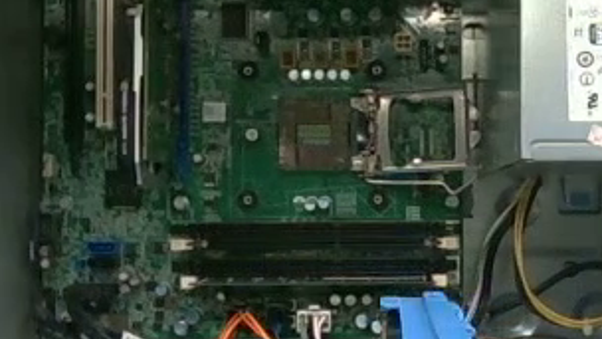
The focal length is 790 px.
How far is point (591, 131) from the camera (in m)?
0.317
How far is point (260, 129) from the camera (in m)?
0.455
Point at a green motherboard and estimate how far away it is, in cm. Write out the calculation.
Location: (218, 72)
Opposite edges: (44, 127), (462, 135)
Apparent size = √((462 - 44)² + (135 - 127)²) = 418 px
True size ≈ 24.0 cm
Distance from the camera = focal length × true size / apparent size = 790 × 24.0 / 418 = 45.4 cm
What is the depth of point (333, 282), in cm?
43.6
